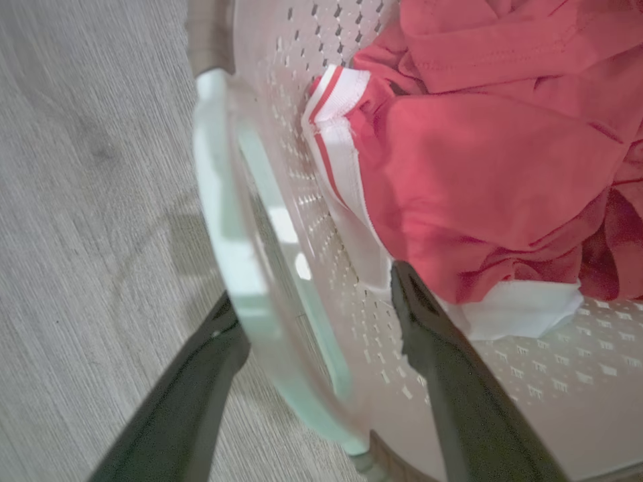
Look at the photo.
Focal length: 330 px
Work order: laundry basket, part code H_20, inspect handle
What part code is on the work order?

H_20

is the point at (x=15, y=207) further away than 60 centimeters from cam

No

the depth at the point at (x=583, y=187)? Roughly is fine. Reply in plain English.

The point at (x=583, y=187) sits 17 centimeters from the camera.

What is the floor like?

It is a grey floor with a wood-grain look.

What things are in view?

Basket, red and white fabric, gripper fingers, floor

Say the depth of the basket wall at (x=579, y=374). Roughly is fine. Reply in plain English.

The distance between the camera and the basket wall at (x=579, y=374) comes out to 14 centimeters.

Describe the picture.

A gripper reaches over the rim of a pale perforated basket with red and white fabric inside, above a grey wood-look floor.

